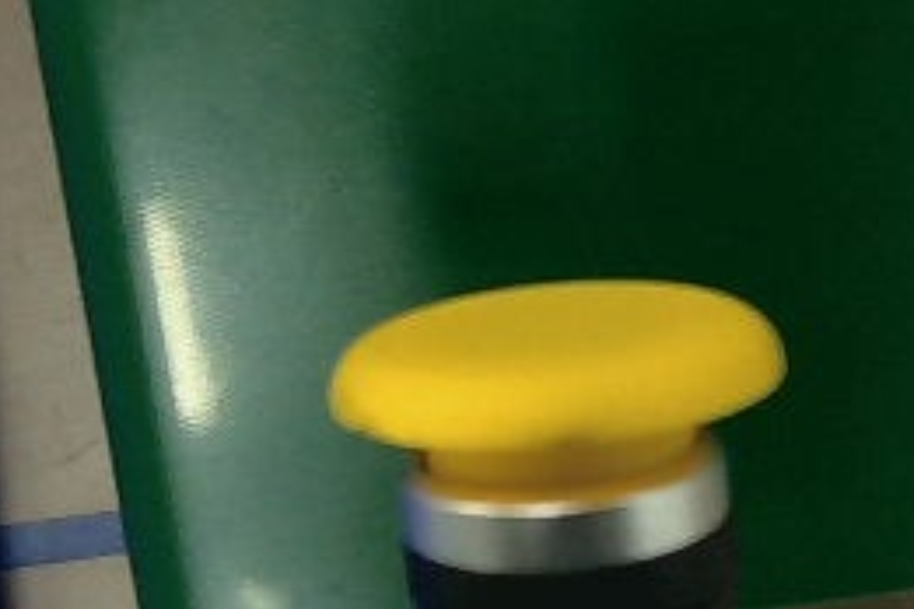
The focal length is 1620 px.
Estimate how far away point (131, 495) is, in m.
0.279
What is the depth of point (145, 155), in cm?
26.9
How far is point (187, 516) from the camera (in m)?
0.279
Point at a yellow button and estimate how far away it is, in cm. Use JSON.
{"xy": [551, 383], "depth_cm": 14.2}
